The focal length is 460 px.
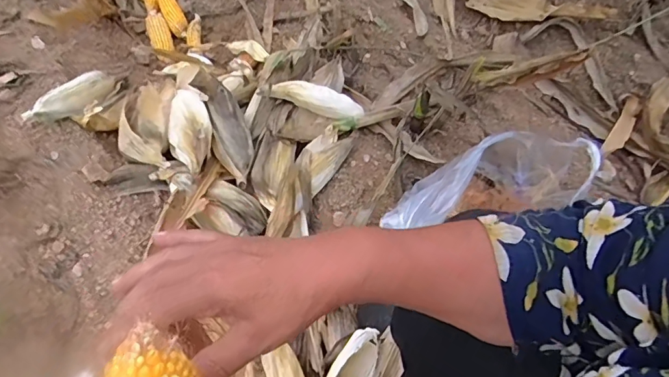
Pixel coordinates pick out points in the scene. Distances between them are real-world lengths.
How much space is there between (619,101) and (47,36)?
1.386 m

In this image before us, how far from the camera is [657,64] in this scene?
3.527ft

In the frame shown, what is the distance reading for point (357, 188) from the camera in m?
0.928

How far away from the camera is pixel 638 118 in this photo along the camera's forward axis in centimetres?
101.1

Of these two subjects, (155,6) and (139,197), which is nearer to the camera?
(139,197)

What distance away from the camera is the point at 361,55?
1.090 m

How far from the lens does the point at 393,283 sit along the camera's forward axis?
0.298m

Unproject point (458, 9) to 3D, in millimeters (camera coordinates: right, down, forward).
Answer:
(340, -492, 1262)

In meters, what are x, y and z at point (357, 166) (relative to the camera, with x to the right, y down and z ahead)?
(0.048, -0.047, 0.954)

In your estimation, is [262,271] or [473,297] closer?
[262,271]

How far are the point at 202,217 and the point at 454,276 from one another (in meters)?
0.645

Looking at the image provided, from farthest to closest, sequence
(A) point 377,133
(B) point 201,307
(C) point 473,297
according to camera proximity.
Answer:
(A) point 377,133 > (C) point 473,297 > (B) point 201,307

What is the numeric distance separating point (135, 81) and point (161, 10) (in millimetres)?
284

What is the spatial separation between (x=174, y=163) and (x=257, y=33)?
0.425 meters

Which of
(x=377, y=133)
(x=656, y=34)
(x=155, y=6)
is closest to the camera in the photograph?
(x=377, y=133)

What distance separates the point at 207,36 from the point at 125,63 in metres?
0.243

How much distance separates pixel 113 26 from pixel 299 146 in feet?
2.238

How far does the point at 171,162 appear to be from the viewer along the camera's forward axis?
0.910 meters

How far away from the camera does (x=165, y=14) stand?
122.8cm

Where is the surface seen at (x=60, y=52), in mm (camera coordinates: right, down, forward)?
(-650, -321, 1087)

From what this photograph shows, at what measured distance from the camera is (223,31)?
124.2cm

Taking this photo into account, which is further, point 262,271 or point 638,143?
point 638,143

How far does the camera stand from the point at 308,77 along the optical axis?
1.077 m
